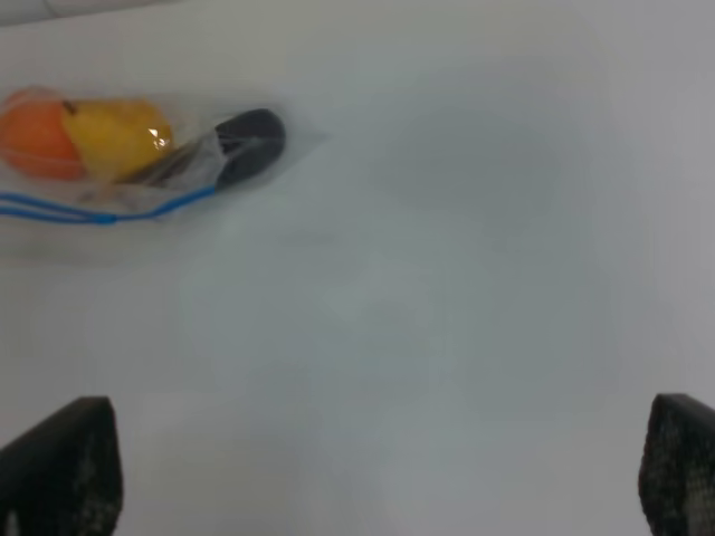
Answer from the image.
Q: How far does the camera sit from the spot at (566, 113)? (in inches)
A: 18.0 inches.
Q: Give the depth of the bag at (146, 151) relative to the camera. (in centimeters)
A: 50.0 centimeters.
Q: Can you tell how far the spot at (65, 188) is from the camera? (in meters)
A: 0.532 meters.
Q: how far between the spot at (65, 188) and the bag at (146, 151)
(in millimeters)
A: 83 millimeters.
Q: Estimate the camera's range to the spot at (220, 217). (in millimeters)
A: 497 millimeters.
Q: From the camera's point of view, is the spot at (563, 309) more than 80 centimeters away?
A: No.
